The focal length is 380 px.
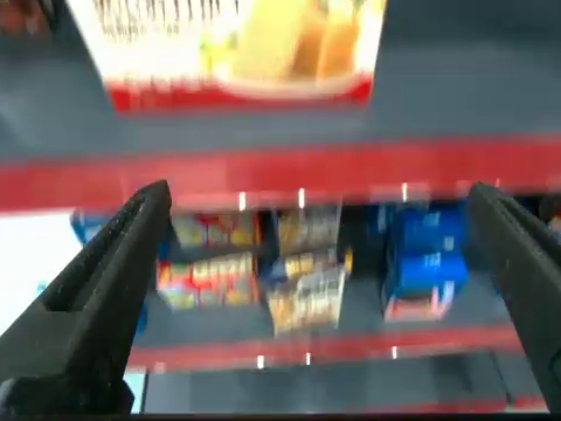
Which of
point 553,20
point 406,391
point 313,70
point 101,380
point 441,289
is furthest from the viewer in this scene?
point 406,391

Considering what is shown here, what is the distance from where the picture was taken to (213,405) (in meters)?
0.831

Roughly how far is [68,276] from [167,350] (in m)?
0.521

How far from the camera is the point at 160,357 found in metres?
0.559

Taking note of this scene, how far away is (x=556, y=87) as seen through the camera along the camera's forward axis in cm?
30.5

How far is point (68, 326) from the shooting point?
73mm

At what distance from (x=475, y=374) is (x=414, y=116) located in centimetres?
82.3

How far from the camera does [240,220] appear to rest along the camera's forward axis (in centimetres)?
62.4

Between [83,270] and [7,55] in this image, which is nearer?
[83,270]

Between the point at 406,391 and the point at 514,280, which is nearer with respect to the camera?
the point at 514,280

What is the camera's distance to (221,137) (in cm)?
26.2

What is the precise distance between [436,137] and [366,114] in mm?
53

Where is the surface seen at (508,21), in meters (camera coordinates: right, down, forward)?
(0.227, -0.188, 0.370)

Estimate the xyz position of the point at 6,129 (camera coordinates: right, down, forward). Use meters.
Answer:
(-0.192, -0.057, 0.267)

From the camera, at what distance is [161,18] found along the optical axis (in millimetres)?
227

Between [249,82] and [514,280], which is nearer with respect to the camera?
[514,280]

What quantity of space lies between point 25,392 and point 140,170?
205mm

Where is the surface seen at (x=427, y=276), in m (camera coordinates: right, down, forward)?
(0.197, 0.088, 0.501)

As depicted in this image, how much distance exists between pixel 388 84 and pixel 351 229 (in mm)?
399

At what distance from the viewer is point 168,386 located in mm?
853

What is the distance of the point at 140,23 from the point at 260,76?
8.0cm

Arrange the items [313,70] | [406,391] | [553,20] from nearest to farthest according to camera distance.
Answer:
[313,70], [553,20], [406,391]

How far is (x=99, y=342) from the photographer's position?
0.254 ft
